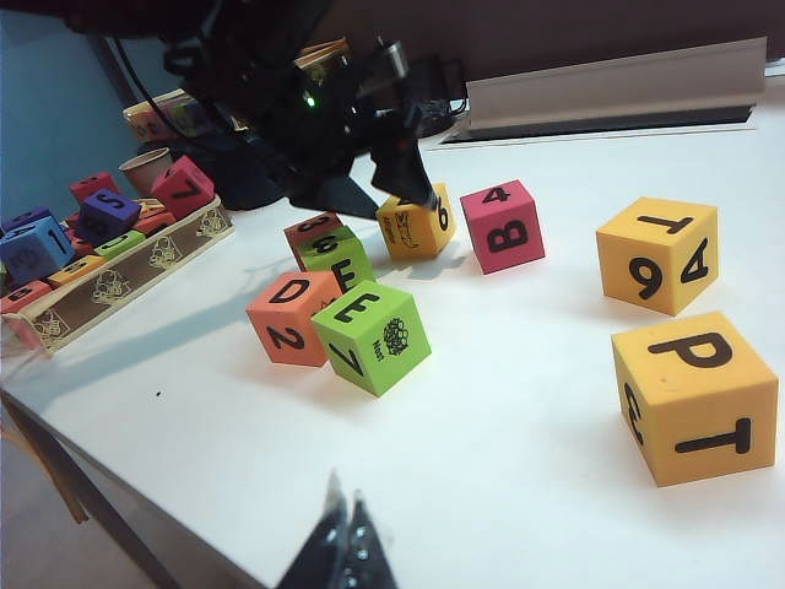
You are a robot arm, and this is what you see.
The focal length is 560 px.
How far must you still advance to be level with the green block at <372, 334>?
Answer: about 0.217 meters
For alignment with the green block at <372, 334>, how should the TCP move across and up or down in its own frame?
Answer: left: 0.013 meters and down: 0.120 meters
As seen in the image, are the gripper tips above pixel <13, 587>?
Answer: yes
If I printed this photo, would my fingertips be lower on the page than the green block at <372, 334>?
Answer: yes
